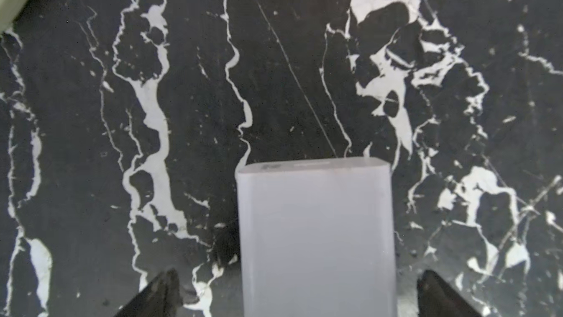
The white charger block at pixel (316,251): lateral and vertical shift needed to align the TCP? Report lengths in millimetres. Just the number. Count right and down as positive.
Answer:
[+5, -16]
